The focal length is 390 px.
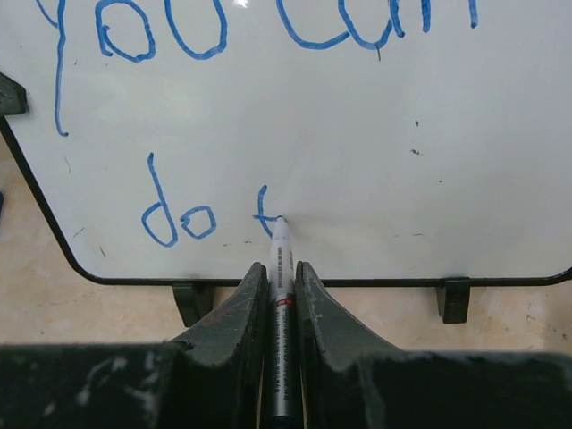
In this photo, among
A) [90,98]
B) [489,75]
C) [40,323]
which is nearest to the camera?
[489,75]

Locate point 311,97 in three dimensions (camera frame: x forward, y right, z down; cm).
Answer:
(17.6, 1.2, -5.3)

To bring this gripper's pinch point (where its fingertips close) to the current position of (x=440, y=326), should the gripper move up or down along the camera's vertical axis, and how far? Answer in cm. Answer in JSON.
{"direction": "down", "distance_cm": 4.7}

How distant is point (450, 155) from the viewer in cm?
18.0

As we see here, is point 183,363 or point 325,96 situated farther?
point 325,96

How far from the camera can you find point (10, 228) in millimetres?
303

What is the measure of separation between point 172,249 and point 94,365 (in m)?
0.205

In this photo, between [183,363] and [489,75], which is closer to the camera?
[183,363]

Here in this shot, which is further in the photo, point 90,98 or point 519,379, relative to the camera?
point 90,98

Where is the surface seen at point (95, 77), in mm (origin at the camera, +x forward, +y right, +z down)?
(184, -90, -65)

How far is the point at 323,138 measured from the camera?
18.5 centimetres

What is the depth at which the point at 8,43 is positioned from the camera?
0.181 metres

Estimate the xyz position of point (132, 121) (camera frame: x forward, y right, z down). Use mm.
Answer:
(194, -76, -46)

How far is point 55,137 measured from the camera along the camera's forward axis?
0.204 metres

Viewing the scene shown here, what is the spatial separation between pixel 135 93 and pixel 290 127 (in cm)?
7.6

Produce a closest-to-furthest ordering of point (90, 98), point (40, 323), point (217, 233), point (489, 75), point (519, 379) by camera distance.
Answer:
point (519, 379) < point (489, 75) < point (90, 98) < point (217, 233) < point (40, 323)

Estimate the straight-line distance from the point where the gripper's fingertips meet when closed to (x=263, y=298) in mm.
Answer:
41

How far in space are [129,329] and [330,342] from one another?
0.730 feet

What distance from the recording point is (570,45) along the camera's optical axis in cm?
15.1

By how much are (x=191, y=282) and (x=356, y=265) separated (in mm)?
100

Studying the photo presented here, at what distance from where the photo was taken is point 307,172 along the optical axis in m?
0.195

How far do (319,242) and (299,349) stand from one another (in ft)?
0.400

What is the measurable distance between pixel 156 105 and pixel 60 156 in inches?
2.65

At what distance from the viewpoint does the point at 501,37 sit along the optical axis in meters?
0.153

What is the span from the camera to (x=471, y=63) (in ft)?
0.522

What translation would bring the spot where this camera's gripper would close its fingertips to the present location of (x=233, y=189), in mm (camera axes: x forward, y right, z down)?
(57, -27, -35)

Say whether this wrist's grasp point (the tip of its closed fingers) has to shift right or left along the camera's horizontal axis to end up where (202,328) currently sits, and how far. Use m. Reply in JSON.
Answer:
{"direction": "left", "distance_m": 0.018}
